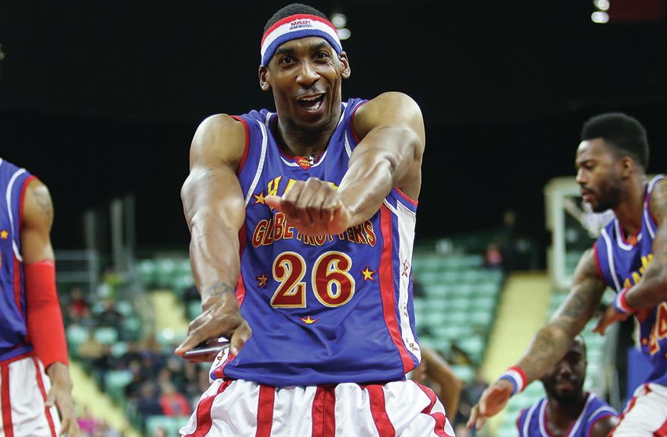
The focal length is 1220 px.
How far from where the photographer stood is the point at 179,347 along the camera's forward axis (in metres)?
3.12

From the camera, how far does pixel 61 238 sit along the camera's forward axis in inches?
1172

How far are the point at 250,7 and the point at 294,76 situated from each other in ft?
76.2

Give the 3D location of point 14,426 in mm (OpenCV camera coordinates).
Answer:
(-1335, 870, 5060)

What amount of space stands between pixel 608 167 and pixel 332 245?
9.06 feet

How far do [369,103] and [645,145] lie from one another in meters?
2.68

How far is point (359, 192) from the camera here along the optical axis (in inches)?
133

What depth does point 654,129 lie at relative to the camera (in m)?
28.8

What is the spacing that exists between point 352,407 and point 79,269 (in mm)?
23303

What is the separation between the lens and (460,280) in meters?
27.4

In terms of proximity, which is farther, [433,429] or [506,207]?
[506,207]

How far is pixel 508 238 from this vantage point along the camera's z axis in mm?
27550

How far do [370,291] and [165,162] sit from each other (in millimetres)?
26851

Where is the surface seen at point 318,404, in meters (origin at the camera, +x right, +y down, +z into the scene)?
(-0.04, 0.52, 3.38)

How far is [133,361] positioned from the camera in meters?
22.9

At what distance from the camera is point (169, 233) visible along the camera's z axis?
98.9 feet

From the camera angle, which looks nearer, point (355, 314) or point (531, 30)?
point (355, 314)

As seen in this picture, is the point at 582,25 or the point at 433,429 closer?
the point at 433,429

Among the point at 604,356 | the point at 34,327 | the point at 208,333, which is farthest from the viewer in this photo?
the point at 604,356

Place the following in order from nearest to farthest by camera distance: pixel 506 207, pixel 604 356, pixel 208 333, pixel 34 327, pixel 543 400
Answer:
pixel 208 333
pixel 34 327
pixel 543 400
pixel 604 356
pixel 506 207

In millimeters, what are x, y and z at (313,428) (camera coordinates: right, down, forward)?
(-55, 575, 3339)

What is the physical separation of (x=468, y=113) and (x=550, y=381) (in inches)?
842

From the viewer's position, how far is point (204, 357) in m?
3.30
